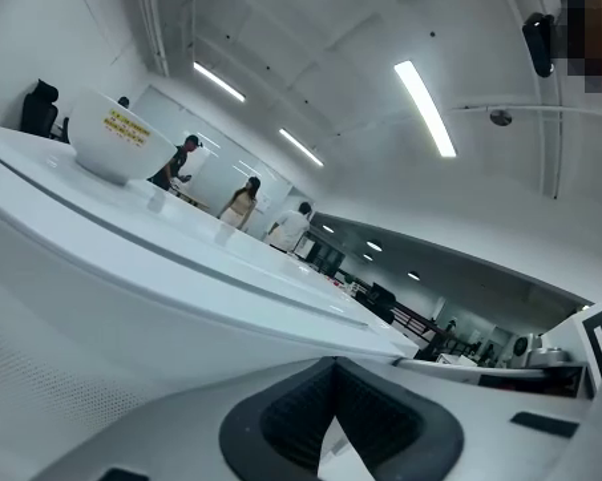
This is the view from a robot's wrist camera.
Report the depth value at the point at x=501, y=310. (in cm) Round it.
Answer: 259
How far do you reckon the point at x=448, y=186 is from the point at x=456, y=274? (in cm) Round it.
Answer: 190
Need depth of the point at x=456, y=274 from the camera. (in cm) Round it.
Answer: 340
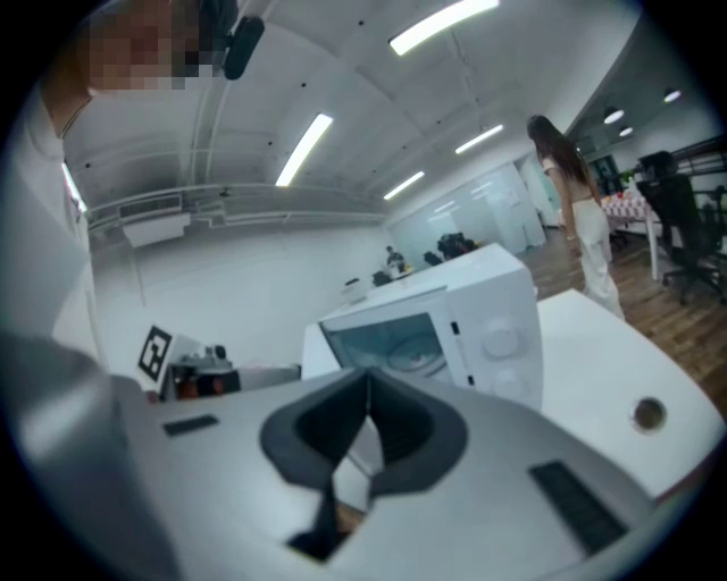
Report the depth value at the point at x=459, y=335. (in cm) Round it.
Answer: 23
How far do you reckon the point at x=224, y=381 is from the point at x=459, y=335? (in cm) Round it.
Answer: 29
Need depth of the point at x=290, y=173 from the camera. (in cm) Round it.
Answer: 198
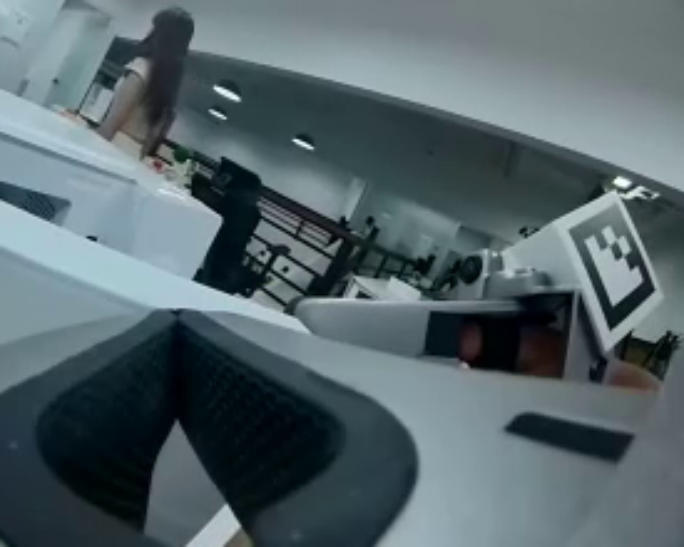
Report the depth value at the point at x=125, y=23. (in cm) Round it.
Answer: 369
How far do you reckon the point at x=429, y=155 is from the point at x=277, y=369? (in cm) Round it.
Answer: 479
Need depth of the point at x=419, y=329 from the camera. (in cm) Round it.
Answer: 19
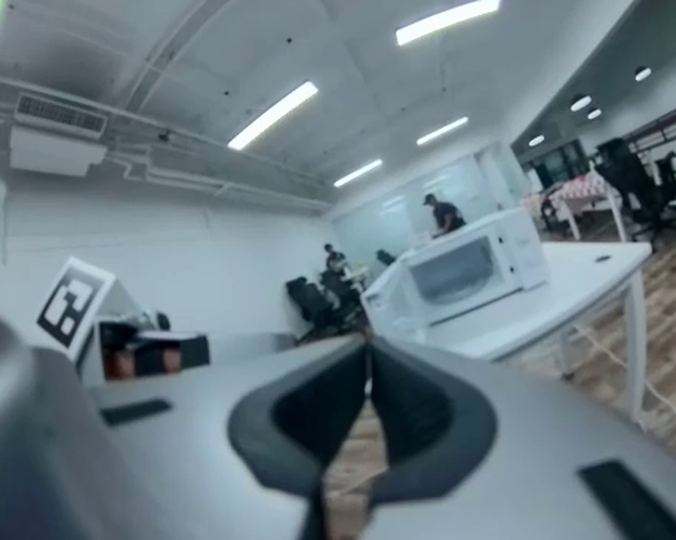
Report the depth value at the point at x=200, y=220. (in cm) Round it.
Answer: 314
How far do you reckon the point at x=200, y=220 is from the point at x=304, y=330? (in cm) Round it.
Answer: 257
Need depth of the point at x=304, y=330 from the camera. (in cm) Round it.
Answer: 421
